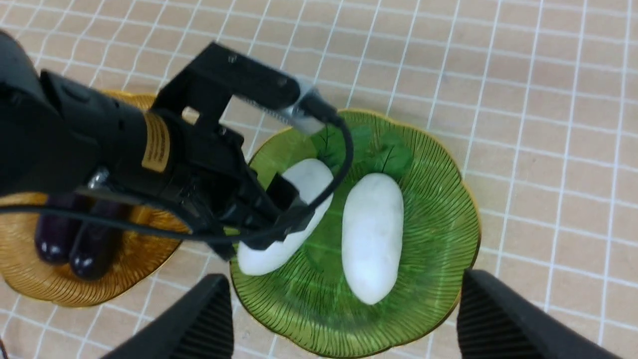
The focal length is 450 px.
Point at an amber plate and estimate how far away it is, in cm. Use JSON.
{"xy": [47, 283], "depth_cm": 47.4}
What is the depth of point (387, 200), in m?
0.436
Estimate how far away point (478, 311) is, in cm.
10.3
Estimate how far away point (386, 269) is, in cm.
42.0
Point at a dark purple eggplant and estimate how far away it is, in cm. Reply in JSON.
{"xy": [56, 227], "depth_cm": 47.8}
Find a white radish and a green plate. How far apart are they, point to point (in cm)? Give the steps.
White radish: at (373, 210), depth: about 43.1 cm
Green plate: at (300, 299), depth: about 45.9 cm
Gap in the image plane: about 11.7 cm
Depth gap = 45.9 - 43.1 = 2.8 cm
Straight-line distance = sqrt(gap in the image plane^2 + depth gap^2) = sqrt(11.7^2 + 2.8^2) = 12.0 cm
